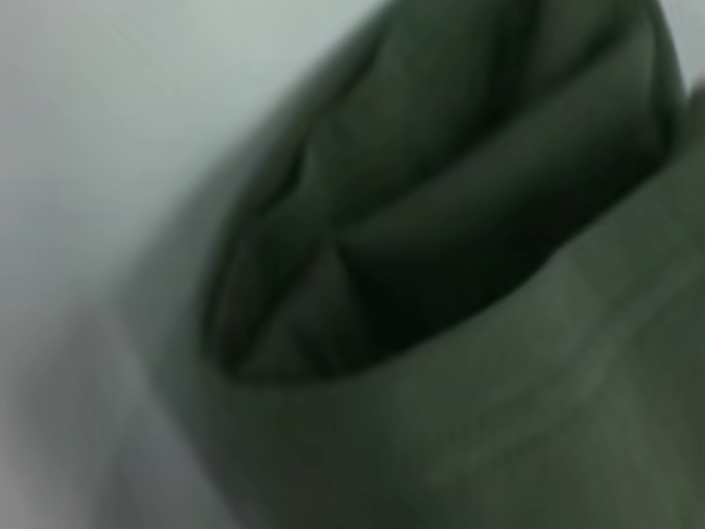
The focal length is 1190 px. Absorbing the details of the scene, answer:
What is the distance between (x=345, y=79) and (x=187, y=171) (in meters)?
0.06

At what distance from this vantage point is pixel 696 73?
452 millimetres

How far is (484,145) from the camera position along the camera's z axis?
30.0 cm

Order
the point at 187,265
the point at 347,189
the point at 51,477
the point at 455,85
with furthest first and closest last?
the point at 455,85 → the point at 347,189 → the point at 187,265 → the point at 51,477

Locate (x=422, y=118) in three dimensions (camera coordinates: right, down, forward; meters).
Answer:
(0.017, -0.036, 0.293)

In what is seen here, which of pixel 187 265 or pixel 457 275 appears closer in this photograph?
pixel 187 265

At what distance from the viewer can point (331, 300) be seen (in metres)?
0.24

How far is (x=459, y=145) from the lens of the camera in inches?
11.92

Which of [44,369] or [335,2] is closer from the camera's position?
[44,369]

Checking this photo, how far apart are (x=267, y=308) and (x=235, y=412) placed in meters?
0.03

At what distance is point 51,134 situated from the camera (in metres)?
0.20

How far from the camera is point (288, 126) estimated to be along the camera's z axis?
255 millimetres

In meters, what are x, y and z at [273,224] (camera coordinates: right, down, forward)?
(-0.016, -0.008, 0.240)

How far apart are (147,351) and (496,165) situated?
119 mm

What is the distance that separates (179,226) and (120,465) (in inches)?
1.85

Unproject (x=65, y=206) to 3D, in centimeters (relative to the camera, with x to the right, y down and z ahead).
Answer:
(-4.9, -1.0, 20.3)

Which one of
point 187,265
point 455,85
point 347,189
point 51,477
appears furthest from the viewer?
point 455,85

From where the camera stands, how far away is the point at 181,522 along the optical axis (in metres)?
0.21

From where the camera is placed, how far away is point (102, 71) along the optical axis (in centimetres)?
21.6

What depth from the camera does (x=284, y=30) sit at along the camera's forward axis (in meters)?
0.26

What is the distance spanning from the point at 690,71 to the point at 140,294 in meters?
0.30

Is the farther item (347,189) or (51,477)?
(347,189)

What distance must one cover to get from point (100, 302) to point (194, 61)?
0.192 ft
